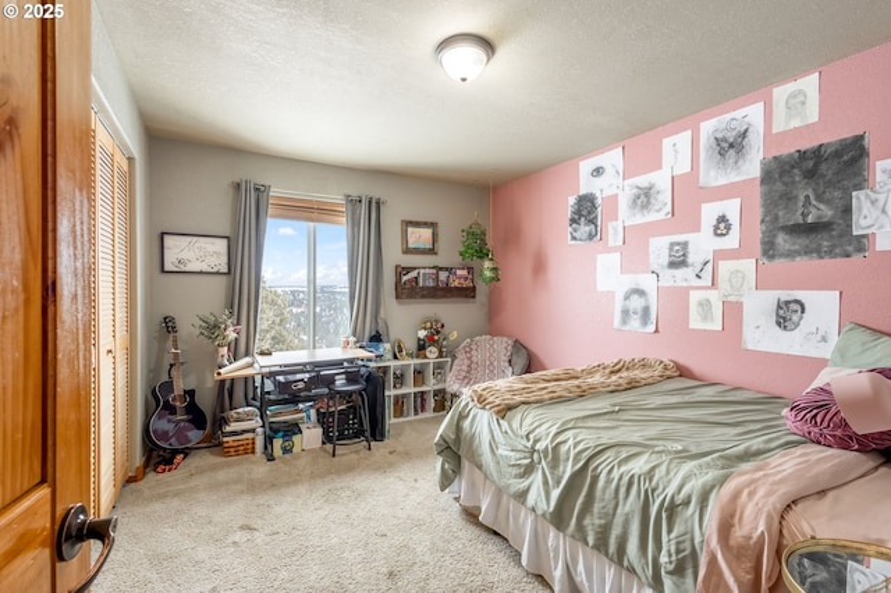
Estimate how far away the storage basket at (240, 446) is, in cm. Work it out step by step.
Edge pixels: (221, 446), (256, 443)
Physical size ≈ 27.4 cm
Apparent size = √((256 − 221)² + (446 − 443)²) = 35 px
Focal length ≈ 410 px
Distance from the camera = focal length × physical size / apparent size = 410 × 27.4 / 35 = 321.0 cm
